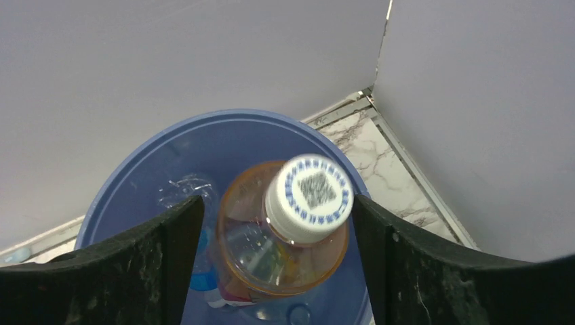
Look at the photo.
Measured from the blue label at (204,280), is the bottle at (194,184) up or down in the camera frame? up
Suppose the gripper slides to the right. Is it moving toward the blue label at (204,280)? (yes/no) no
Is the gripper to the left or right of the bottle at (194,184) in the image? right
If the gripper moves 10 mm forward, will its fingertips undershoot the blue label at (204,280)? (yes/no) yes
